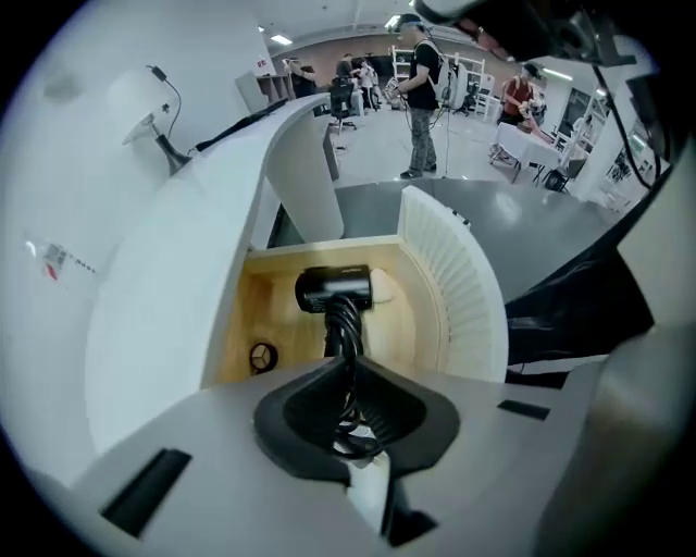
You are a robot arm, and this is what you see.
(1) Please report the distance between the lens and the open drawer near (266, 317).
Solution: 29.2cm
(2) What depth would a depth sensor at the camera report for the black hair dryer near (335, 288)?
Solution: 23.6cm
(3) How far is point (386, 170) from where the picture was taken?
Solution: 177.7cm
(4) What's the distance from my viewpoint to point (297, 261)?
Solution: 26.1cm
